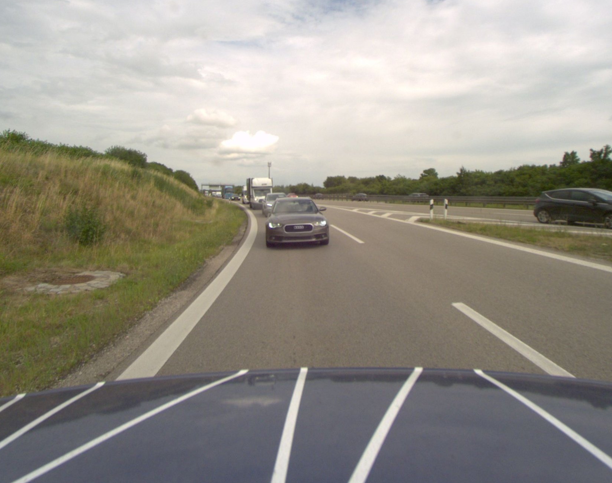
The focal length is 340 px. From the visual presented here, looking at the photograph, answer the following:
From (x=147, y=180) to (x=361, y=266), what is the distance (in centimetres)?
2417

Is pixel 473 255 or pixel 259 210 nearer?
pixel 473 255

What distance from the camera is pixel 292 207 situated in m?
11.2

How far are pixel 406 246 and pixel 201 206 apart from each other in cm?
2444

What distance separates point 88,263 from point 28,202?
13.4 feet

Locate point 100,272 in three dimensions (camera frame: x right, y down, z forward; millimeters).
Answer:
(-4762, 669, 7960)

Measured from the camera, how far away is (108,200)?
47.8 ft

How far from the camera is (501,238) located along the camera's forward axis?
1032 centimetres

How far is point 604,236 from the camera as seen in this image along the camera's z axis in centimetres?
1080

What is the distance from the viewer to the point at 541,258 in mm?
7967

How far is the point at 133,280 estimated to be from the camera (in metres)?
7.28

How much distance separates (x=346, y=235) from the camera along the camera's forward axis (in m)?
13.1

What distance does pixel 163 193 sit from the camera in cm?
2503

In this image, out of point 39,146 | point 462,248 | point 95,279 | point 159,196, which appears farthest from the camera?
point 39,146

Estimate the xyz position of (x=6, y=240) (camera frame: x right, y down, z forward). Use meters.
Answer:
(-6.88, -0.04, 7.80)

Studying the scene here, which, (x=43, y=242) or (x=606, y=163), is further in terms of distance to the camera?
(x=606, y=163)

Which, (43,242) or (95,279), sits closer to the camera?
(95,279)

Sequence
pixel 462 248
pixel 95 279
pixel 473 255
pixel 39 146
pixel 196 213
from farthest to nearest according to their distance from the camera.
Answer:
pixel 39 146 > pixel 196 213 > pixel 462 248 > pixel 473 255 > pixel 95 279

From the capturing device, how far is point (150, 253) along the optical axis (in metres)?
11.2

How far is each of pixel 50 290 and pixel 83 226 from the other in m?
3.78

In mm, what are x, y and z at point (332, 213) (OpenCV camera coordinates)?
(1920, -2125, 24934)

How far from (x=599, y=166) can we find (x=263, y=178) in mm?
38794

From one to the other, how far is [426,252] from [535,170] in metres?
47.4
